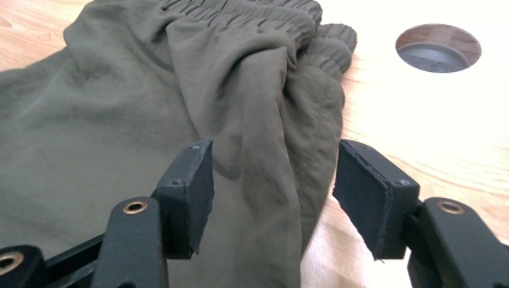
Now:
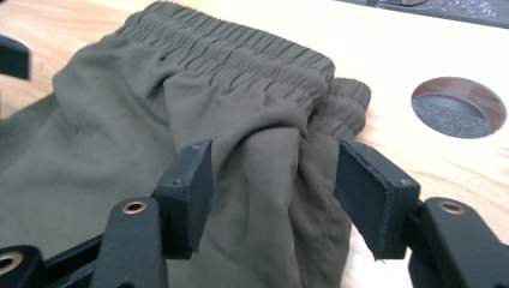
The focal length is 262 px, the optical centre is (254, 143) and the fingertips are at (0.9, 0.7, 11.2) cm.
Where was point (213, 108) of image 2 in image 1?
[211, 44]
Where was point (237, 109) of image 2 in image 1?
[232, 41]
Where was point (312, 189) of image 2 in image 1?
[301, 108]
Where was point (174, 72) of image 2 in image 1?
[176, 18]
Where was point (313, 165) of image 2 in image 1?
[302, 90]
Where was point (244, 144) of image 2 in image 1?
[239, 66]
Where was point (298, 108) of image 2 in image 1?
[288, 36]
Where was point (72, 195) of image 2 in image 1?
[85, 129]
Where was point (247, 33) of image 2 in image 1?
out of view
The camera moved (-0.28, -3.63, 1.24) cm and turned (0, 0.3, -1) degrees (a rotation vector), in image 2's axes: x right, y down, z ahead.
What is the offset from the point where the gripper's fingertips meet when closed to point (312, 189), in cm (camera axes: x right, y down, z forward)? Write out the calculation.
Match in image 1: (301, 108)
Lens distortion: small
With the camera's turn undone = (301, 108) rotated by (0, -0.3, 1) degrees = (300, 109)
Parallax in y = 109 - 189 = -80 px
Pixels from centre = 109 - 143 = -34 px
Depth = (focal length * move down - pixels from centre * move ahead) / parallax = (262 * (-3.63) - (-34) * 1.24) / (-80) = (-951.06 - (-42.16)) / (-80) = -908.9 / (-80) = 11.4 cm
Right of the camera = (x - centre x) * depth / focal length = (312 - 254) * 11.4 / 262 = 2.5 cm
Down from the camera = (y - centre y) * depth / focal length = (189 - 143) * 11.4 / 262 = 2.0 cm
From the fingertips = (right, down, depth) - fingertips = (2.5, 2.0, 11.4) - (0.9, 0.7, 11.2) = (1.6, 1.3, 0.2) cm
If I closed now, would that point be between the fingertips? maybe
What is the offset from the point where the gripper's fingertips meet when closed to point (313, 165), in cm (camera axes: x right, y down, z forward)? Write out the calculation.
Match in image 1: (302, 90)
Lens distortion: small
With the camera's turn undone = (302, 90) rotated by (0, -0.3, 1) degrees = (301, 91)
Parallax in y = 91 - 165 = -74 px
Pixels from centre = 91 - 143 = -52 px
Depth = (focal length * move down - pixels from centre * move ahead) / parallax = (262 * (-3.63) - (-52) * 1.24) / (-74) = (-951.06 - (-64.48)) / (-74) = -886.58 / (-74) = 12.0 cm
Right of the camera = (x - centre x) * depth / focal length = (313 - 254) * 12.0 / 262 = 2.7 cm
Down from the camera = (y - centre y) * depth / focal length = (165 - 143) * 12.0 / 262 = 1.0 cm
From the fingertips = (right, down, depth) - fingertips = (2.7, 1.0, 12.0) - (0.9, 0.7, 11.2) = (1.8, 0.3, 0.8) cm
If I closed now, would that point be between the fingertips? maybe
